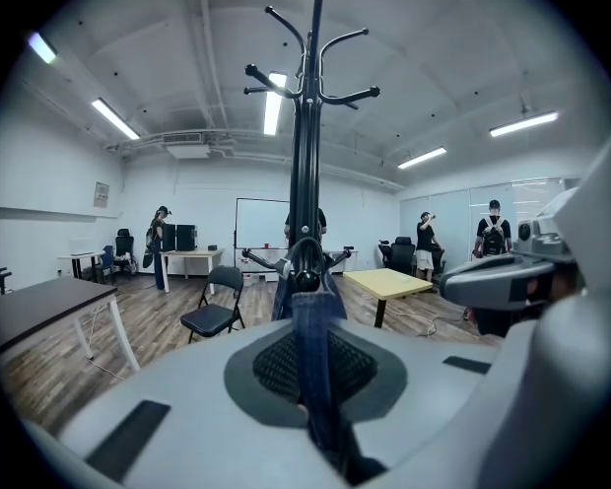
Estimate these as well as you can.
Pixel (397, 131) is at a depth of 2.64 meters.
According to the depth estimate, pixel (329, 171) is 3.43 meters from the camera.
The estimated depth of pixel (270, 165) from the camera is 3.22 meters.
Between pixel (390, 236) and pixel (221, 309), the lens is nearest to pixel (221, 309).
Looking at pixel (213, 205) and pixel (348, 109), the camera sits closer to pixel (348, 109).
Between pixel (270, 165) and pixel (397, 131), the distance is 3.15 meters.
